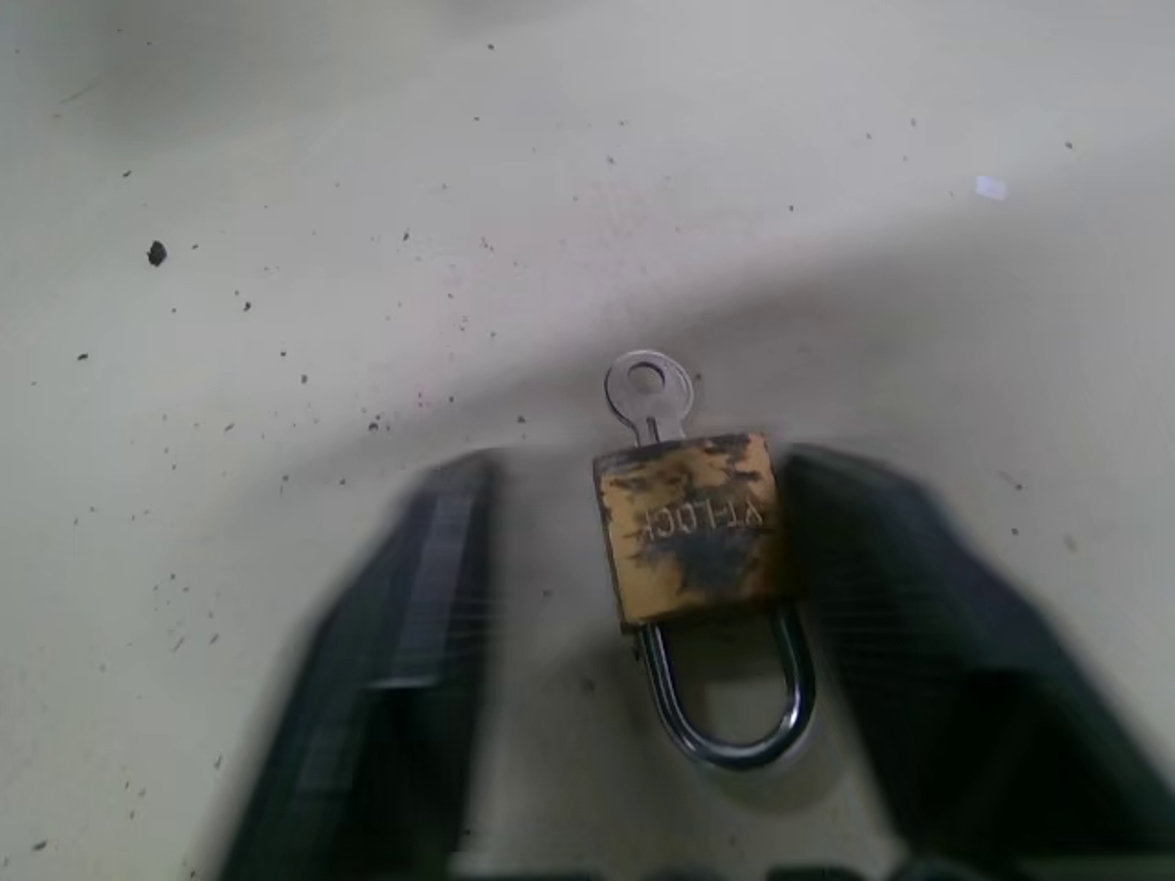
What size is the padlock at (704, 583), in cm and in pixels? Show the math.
Actual size ≈ 5.8 cm
Edge pixels: (659, 352), (741, 768)
Apparent size = √((741 - 659)² + (768 - 352)²) = 424 px
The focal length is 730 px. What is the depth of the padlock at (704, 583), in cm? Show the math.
Depth = focal length · actual size / apparent size = 730 · 5.8 / 424 = 10.0 cm
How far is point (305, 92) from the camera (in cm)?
13.2
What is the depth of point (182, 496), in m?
0.101
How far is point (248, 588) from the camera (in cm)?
9.5
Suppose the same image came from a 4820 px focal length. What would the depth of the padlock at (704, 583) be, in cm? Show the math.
Depth = focal length · actual size / apparent size = 4820 · 5.8 / 424 = 65.9 cm
